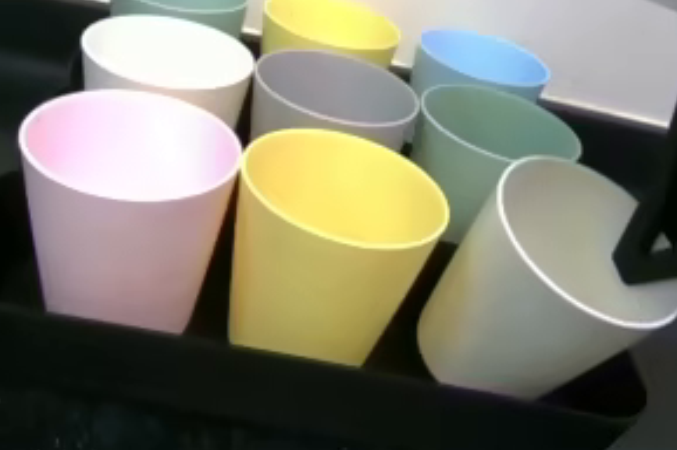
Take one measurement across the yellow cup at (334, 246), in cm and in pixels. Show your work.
Actual span ≈ 7.2 cm
Opposite edges: (234, 228), (425, 263)
Span in the image = √((425 − 234)² + (263 − 228)²) = 194 px
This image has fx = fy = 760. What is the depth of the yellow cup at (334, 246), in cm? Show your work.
Depth = focal length × actual span ÷ span in the image = 760 × 7.2 ÷ 194 = 28.2 cm
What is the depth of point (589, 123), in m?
0.55
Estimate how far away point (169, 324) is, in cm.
29.9
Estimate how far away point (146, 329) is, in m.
0.27
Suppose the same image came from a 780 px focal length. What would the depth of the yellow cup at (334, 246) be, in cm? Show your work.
Depth = focal length × actual span ÷ span in the image = 780 × 7.2 ÷ 194 = 28.9 cm
